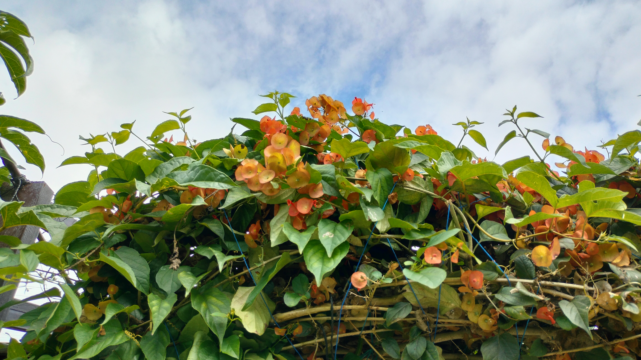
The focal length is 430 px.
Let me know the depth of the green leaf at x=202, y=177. The green leaf at x=202, y=177 appears at a camera distance of 46.5 cm.
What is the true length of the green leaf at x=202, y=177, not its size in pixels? Taking its longest dimension, the green leaf at x=202, y=177 measures about 9.3 cm.
